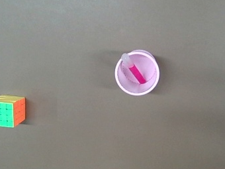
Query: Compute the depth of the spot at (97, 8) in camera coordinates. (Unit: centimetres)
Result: 60.0 centimetres
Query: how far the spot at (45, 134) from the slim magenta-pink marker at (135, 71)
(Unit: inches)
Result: 11.9 inches
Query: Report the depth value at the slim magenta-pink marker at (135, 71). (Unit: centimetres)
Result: 54.9 centimetres
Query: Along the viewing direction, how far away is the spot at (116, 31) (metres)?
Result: 0.604 metres
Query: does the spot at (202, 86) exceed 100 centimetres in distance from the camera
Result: no
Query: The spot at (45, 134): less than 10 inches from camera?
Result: no
